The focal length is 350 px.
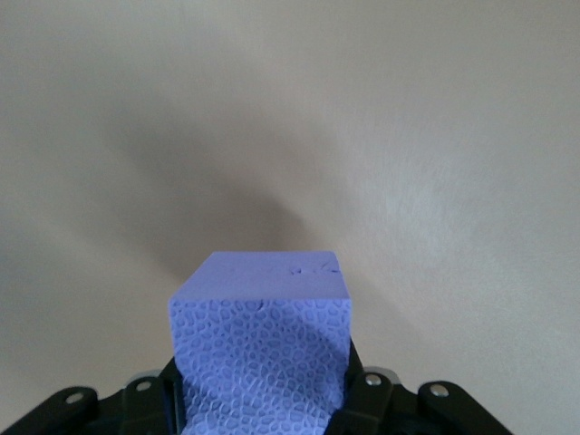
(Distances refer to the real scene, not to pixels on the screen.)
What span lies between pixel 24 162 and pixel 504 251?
1.057 feet

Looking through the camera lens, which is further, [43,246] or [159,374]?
[43,246]

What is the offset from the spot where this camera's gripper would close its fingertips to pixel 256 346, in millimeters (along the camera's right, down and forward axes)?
(-1, -17, -47)

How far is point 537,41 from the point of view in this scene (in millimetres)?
202

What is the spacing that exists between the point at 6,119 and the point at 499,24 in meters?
0.313

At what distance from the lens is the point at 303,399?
0.392 feet

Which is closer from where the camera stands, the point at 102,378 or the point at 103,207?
the point at 103,207

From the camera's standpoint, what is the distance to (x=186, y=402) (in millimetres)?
126

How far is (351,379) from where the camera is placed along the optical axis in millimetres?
119

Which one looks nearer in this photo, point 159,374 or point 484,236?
point 159,374

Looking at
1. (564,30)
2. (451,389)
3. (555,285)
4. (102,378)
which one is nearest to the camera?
(451,389)

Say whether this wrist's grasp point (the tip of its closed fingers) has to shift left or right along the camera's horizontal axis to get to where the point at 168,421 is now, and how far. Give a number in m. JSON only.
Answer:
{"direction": "left", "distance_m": 0.021}

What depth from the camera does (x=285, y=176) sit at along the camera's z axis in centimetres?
22.5

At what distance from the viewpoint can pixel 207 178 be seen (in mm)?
228

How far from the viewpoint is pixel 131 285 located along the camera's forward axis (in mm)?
244

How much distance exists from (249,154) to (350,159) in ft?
0.209

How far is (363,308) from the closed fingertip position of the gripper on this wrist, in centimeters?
9.4

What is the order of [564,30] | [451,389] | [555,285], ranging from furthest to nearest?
[555,285] > [564,30] > [451,389]

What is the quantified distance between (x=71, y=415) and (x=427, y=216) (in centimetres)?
20.3

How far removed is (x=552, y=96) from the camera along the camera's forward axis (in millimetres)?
207

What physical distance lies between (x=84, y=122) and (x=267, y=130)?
120 mm

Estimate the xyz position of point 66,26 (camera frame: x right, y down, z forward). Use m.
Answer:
(-0.141, -0.120, 0.217)

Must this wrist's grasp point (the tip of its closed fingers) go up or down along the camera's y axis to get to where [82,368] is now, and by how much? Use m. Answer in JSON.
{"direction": "down", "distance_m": 0.051}

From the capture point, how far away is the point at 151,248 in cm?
23.9

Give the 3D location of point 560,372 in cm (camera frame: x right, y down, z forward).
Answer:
(18.2, 10.5, 23.6)

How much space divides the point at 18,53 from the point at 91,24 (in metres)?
0.052

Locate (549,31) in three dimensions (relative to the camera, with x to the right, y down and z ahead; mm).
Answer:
(148, -108, 201)
